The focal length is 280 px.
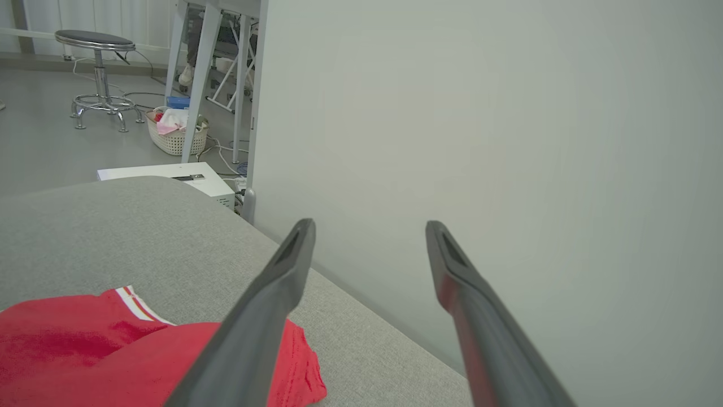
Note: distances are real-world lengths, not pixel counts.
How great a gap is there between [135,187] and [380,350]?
52.7 cm

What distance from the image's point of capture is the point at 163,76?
2.58 metres

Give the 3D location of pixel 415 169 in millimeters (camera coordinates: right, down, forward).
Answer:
(102, -62, 514)

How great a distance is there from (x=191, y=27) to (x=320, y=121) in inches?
89.40

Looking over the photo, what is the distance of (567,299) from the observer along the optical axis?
1.418 feet

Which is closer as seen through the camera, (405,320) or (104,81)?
(405,320)

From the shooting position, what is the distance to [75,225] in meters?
0.38

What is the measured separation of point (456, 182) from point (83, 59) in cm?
310.1

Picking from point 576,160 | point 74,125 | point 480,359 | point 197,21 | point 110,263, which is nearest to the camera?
point 480,359

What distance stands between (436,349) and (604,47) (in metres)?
0.59

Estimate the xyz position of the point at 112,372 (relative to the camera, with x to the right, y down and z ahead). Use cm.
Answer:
(-18.5, 12.6, 19.6)

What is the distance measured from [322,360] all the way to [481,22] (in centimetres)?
49.7

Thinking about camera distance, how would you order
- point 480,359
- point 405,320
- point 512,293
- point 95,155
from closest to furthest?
point 480,359, point 512,293, point 405,320, point 95,155

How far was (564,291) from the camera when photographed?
0.43 meters

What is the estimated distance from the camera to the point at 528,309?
0.47m

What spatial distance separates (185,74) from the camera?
223.7 centimetres

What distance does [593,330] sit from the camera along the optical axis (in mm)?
422

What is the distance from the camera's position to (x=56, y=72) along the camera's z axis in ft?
6.61

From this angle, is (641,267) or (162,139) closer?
(641,267)

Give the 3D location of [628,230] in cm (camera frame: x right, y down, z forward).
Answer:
(36.5, 3.7, 36.4)

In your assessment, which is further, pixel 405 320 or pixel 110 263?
pixel 405 320

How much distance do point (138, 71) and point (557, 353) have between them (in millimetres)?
3384

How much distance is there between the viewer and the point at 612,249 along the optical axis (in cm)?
38.1
